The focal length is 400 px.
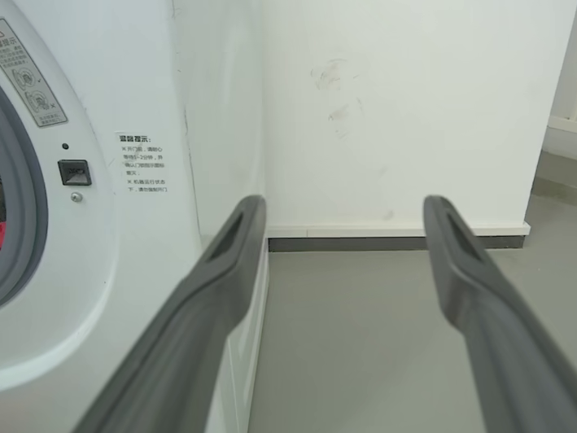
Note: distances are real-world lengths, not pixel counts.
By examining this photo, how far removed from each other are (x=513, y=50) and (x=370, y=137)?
0.38 metres

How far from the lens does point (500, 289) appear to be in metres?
0.08

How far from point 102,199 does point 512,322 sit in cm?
35.5

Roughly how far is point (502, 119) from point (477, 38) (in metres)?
0.20

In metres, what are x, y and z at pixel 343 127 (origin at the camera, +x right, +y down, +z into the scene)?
(0.128, -0.212, 0.932)

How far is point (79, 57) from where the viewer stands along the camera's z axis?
28.6 cm

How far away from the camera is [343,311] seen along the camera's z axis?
89.6 centimetres

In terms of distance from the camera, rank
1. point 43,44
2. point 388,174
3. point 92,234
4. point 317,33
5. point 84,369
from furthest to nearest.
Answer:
point 388,174 → point 317,33 → point 84,369 → point 92,234 → point 43,44

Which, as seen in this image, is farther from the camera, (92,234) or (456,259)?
(92,234)

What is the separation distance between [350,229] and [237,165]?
0.57m

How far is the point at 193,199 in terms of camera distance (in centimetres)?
34.1

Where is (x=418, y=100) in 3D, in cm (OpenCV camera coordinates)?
(30.0, -27.0, 88.8)

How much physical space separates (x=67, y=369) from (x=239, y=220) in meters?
0.42

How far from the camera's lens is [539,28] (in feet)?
2.60

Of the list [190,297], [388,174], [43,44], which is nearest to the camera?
[190,297]

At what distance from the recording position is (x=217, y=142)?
412mm

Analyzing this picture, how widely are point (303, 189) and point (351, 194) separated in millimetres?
121

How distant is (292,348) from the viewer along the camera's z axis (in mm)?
817

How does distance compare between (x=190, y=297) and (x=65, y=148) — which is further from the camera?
(x=65, y=148)

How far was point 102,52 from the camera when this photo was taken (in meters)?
0.28

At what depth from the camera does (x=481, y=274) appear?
0.08 m

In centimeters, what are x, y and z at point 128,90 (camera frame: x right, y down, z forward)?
(-11.4, -9.1, 29.6)

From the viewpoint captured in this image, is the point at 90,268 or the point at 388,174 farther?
the point at 388,174
